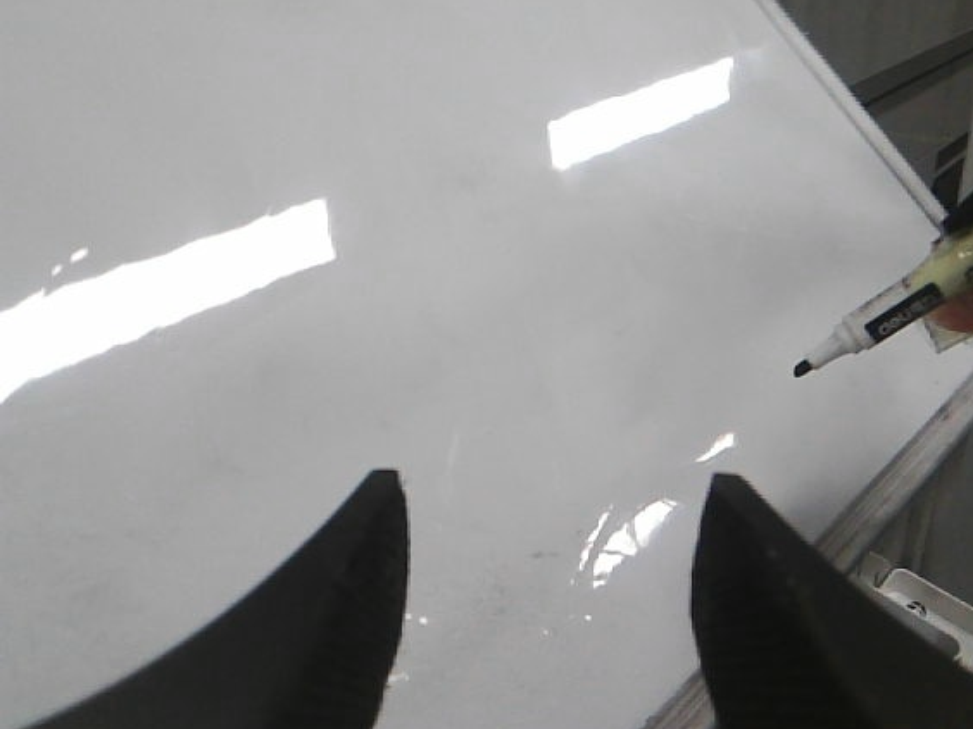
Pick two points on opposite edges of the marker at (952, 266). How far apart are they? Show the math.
True span ≈ 1.8 cm
Opposite edges: (935, 244), (967, 285)
Span in the image = √((967 - 935)² + (285 - 244)²) = 52 px
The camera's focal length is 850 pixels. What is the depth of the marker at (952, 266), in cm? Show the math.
Distance from the camera = focal length · true span / span in the image = 850 · 1.8 / 52 = 29.4 cm
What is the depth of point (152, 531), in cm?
26.3
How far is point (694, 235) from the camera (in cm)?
45.4
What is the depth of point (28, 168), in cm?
29.6
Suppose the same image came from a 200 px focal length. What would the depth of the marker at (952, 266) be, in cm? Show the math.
Distance from the camera = focal length · true span / span in the image = 200 · 1.8 / 52 = 6.9 cm
